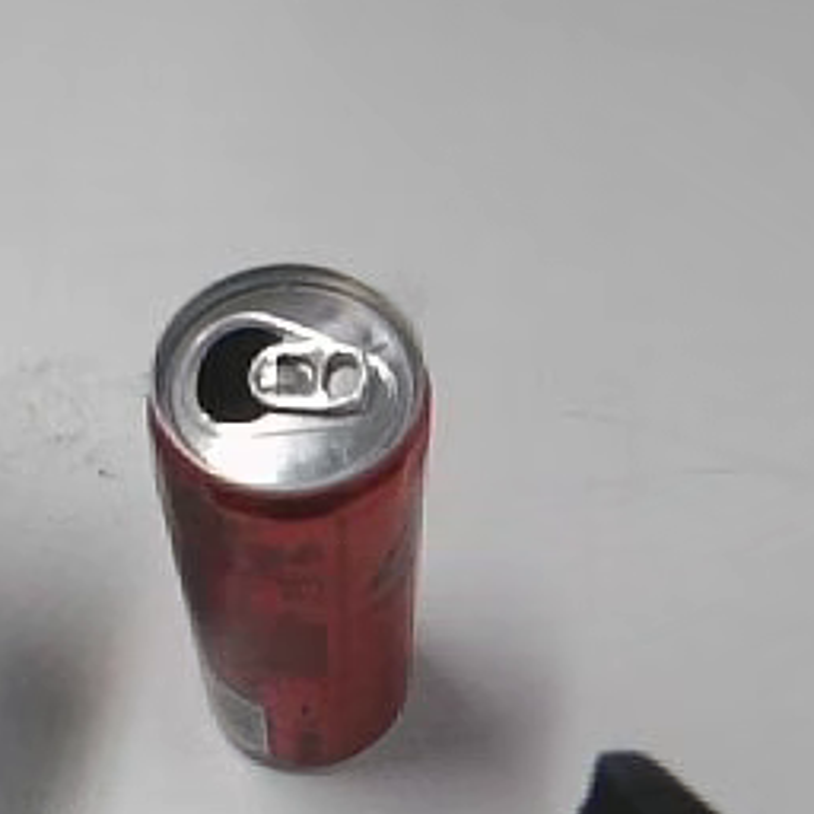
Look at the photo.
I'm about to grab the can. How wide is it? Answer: 5.1 cm
